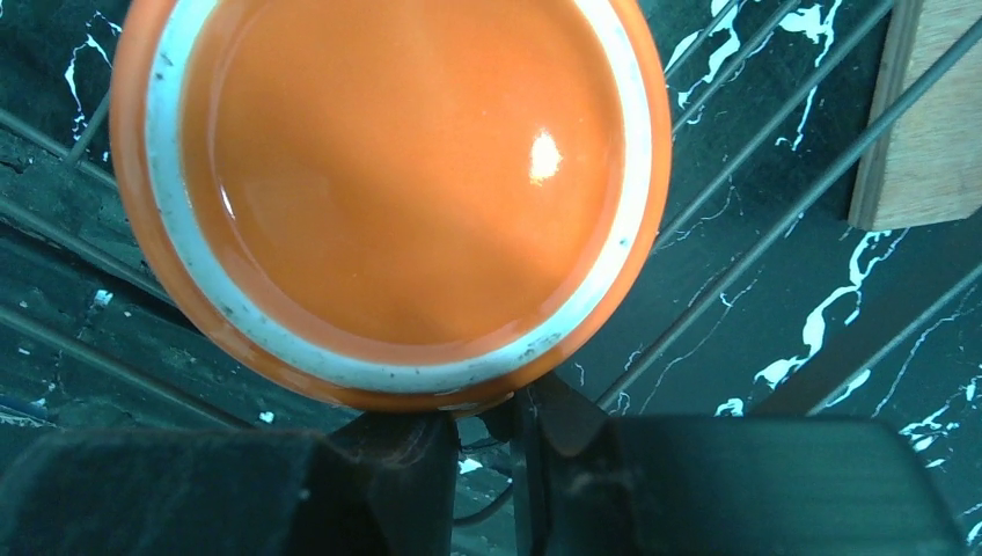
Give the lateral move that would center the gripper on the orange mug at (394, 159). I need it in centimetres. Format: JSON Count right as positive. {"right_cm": -1.6}
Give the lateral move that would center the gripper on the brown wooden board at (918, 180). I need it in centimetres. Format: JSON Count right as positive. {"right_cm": 18.0}
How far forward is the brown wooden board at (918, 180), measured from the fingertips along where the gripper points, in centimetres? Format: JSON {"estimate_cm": 8.1}
